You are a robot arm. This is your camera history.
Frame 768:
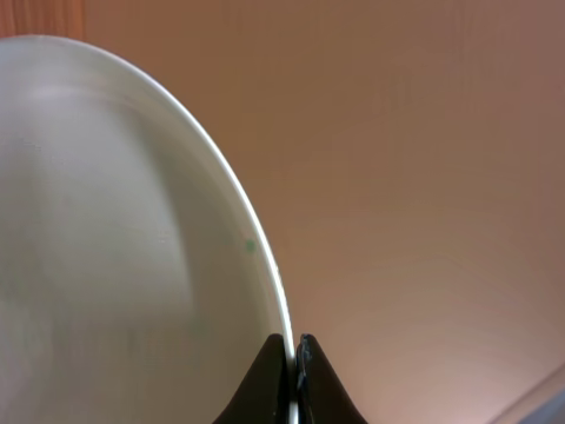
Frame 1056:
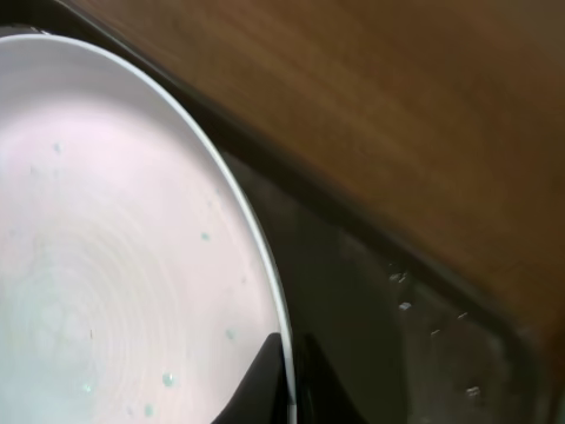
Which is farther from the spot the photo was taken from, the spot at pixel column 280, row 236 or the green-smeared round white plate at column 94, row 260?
spot at pixel column 280, row 236
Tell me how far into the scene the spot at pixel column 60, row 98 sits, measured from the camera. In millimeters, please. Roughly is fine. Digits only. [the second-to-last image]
130
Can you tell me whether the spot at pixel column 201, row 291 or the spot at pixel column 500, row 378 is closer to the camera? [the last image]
spot at pixel column 201, row 291
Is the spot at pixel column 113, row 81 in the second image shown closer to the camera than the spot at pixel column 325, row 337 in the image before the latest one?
Yes.
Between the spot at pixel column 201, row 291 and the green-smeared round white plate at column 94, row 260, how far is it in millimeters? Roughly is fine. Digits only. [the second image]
41
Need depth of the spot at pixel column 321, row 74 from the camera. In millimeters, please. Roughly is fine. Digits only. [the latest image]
260
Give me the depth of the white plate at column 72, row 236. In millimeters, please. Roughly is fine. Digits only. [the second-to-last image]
129
